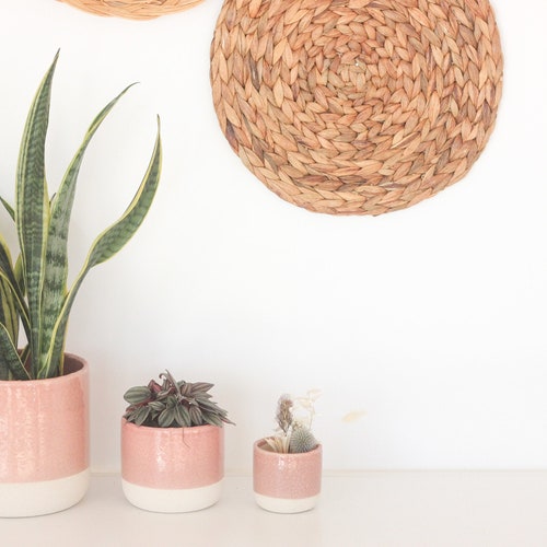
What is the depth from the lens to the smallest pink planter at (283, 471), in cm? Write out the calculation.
Edges: (264, 439), (264, 510)
Real span parallel to the image plane ≈ 8.7 cm
Apparent span = 510 − 439 = 71 px
Focal length ≈ 1330 px
Depth = focal length × real span / apparent span = 1330 × 8.7 / 71 = 163.0 cm
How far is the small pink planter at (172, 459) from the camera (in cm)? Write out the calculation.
Edges: (120, 465), (224, 465)
Real span parallel to the image plane ≈ 12.5 cm
Apparent span = 224 − 120 = 104 px
Depth = focal length × real span / apparent span = 1330 × 12.5 / 104 = 159.9 cm
